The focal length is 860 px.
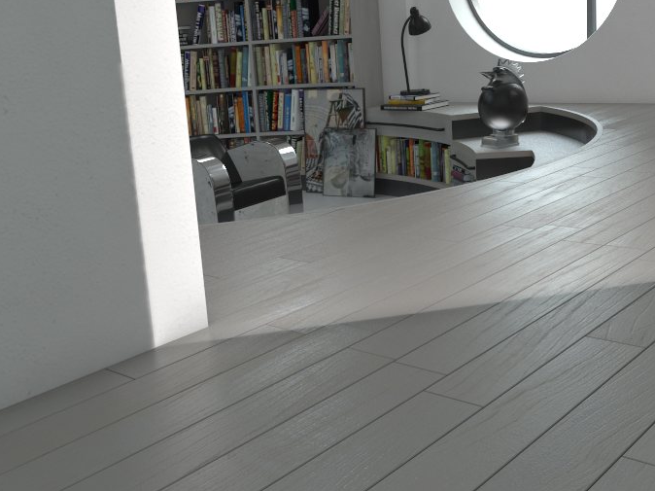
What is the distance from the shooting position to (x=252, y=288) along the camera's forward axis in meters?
2.33

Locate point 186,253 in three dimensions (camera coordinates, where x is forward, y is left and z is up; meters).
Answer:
(1.98, 0.32, -0.02)

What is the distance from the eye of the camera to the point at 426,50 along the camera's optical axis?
6.89m

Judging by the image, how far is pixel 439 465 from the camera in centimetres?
136

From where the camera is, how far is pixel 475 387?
162 cm

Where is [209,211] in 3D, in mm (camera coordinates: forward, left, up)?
(5069, 696, 202)

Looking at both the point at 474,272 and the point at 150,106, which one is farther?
the point at 474,272

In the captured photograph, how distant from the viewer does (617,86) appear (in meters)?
5.94

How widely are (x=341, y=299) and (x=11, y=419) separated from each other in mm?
857

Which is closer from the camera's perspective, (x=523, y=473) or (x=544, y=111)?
(x=523, y=473)

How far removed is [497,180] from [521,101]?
203 centimetres

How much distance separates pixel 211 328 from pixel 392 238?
88 cm

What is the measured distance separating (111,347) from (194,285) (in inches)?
9.9

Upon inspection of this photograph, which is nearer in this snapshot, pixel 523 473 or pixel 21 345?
pixel 523 473

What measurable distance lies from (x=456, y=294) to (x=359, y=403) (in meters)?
0.65

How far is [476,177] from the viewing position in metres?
5.41

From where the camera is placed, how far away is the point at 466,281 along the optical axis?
2.26 meters

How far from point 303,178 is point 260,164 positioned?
170cm

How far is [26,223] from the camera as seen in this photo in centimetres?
167

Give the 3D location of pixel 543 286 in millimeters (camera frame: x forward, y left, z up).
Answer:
(2173, -542, -102)

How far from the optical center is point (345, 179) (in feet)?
22.8

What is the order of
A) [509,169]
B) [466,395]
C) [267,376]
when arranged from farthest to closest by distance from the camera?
1. [509,169]
2. [267,376]
3. [466,395]

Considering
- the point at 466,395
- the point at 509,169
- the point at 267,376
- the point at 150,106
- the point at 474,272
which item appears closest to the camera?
the point at 466,395
